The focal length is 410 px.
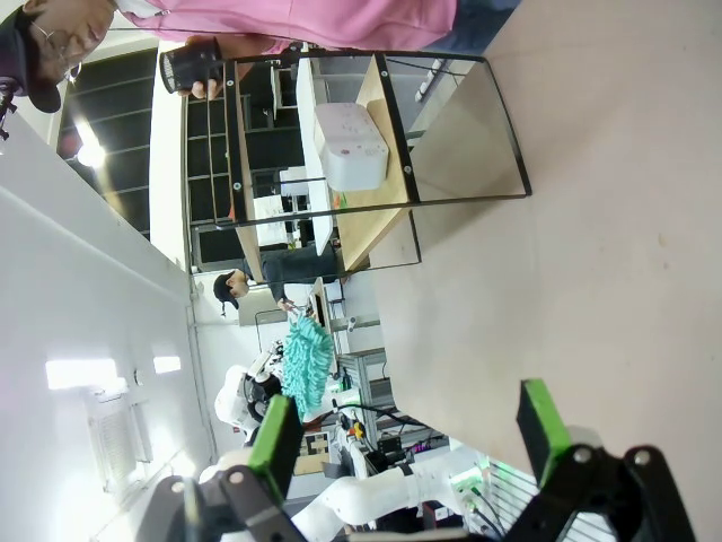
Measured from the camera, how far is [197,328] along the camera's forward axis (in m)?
5.095

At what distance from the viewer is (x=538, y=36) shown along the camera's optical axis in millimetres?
372

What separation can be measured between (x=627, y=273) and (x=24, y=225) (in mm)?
2746

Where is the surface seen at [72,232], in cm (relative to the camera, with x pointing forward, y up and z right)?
(249.1, 37.4, -204.7)

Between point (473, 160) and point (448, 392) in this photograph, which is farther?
point (448, 392)

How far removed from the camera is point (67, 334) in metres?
2.283

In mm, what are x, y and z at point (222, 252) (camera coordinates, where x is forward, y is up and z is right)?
(5279, 414, -1752)

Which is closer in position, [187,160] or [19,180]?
[19,180]

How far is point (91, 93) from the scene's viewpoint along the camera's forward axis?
176.04 inches

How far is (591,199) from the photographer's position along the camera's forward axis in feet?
1.165

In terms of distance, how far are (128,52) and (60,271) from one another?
4235 mm

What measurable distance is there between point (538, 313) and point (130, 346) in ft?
11.801

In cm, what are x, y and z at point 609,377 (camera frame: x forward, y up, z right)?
(35.4, -9.5, 25.8)

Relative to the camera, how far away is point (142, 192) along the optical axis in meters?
4.707

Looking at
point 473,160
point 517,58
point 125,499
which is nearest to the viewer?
point 517,58

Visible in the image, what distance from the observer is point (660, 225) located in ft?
0.902

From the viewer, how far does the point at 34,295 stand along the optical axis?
6.405 feet

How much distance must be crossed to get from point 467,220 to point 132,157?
17.410 feet

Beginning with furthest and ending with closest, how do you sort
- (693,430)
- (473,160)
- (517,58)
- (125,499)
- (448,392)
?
(125,499) → (448,392) → (473,160) → (517,58) → (693,430)

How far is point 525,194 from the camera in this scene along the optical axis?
460mm

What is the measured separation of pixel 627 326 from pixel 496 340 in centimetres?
25.7

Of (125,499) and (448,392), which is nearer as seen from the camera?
(448,392)

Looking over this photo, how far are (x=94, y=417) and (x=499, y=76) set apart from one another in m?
3.052
